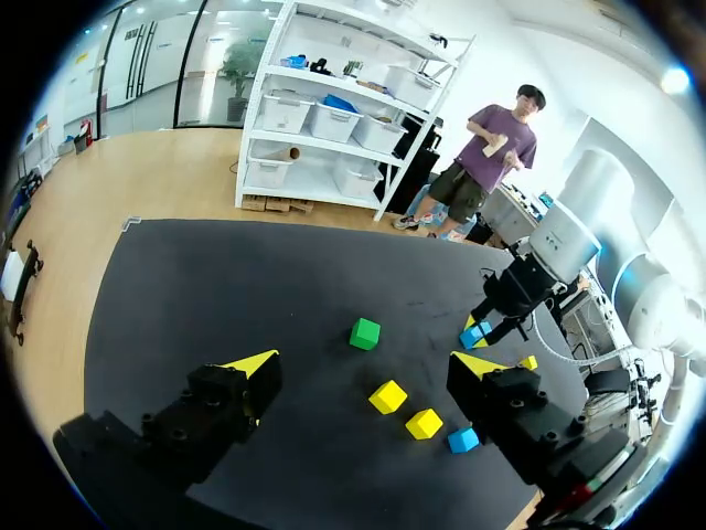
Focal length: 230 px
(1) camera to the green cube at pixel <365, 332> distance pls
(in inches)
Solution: 11.6 inches
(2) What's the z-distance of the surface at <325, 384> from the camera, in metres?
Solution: 0.254 metres
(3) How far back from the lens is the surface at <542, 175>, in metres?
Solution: 2.379 metres
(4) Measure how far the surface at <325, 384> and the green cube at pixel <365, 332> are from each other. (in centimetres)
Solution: 8.5 centimetres
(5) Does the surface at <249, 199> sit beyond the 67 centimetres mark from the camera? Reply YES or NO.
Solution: YES
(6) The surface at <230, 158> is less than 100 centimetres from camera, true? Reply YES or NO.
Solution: NO
